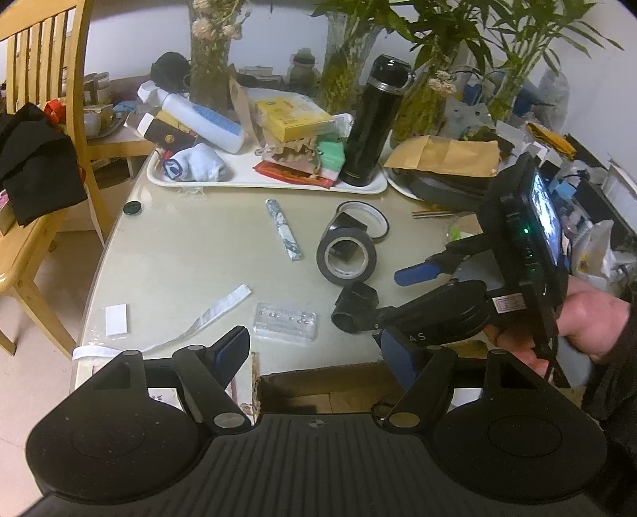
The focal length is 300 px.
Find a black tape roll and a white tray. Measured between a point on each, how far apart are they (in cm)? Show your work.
Black tape roll: at (357, 238), depth ≈ 34.1 cm
White tray: at (239, 173), depth ≈ 47.4 cm
Offset in the image plane ≈ 21.6 cm
Depth offset = 47.4 − 34.1 = 13.3 cm
Total distance = √(offset in the image plane² + depth offset²) = √(21.6² + 13.3²) = 25.4 cm
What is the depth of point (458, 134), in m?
0.61
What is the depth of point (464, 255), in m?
0.24
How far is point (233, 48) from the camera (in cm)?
78.3
